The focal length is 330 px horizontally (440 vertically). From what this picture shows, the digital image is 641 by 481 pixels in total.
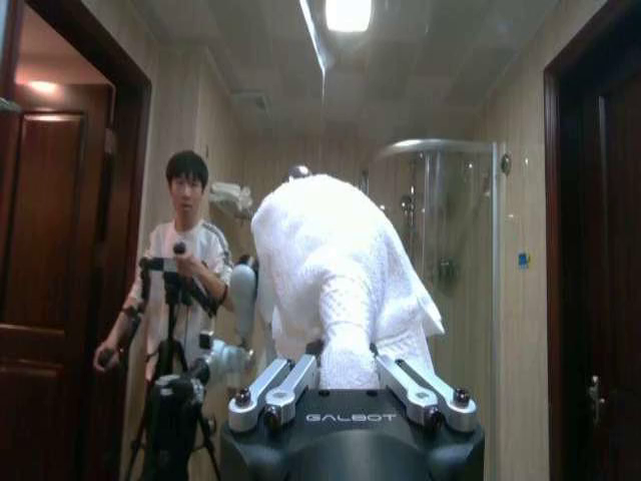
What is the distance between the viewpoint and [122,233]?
1813 millimetres

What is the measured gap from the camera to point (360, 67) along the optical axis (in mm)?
2100

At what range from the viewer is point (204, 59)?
202.7cm

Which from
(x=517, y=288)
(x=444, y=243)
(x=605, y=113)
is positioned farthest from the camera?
(x=444, y=243)

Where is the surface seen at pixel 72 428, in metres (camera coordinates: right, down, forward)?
(-1.314, 0.726, 1.686)

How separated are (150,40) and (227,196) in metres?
0.81

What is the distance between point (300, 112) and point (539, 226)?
5.664 feet

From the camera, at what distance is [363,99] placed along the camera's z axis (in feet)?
7.79

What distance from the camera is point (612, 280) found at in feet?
4.24

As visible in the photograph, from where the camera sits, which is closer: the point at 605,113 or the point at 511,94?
the point at 605,113

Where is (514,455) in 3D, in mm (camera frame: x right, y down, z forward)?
(1015, 849, 1721)

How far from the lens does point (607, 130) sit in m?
1.35

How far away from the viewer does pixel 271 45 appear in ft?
6.47

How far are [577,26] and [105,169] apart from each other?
2429 mm

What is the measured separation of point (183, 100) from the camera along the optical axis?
1.99 metres

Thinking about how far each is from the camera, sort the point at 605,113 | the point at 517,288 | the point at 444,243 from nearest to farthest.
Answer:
the point at 605,113, the point at 517,288, the point at 444,243

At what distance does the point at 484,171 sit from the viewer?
2177 mm

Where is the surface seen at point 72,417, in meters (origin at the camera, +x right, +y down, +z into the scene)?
(-1.317, 0.684, 1.690)

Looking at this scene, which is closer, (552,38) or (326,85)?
(552,38)

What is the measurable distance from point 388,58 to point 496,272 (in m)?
1.20

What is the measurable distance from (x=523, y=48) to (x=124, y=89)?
2.31 m

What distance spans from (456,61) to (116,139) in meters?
2.04

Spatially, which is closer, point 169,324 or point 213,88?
point 169,324
